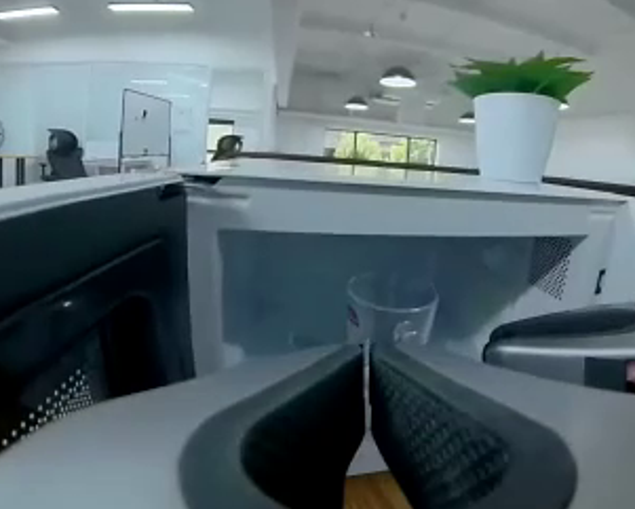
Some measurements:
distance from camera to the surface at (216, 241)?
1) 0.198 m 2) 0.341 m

1)

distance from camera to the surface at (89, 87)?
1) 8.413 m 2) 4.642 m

2)

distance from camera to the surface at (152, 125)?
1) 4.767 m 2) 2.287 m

1)

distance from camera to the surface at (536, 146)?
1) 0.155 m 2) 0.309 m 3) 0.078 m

2)

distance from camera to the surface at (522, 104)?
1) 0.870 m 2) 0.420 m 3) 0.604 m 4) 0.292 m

4)

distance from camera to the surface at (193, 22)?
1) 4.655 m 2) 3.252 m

1)

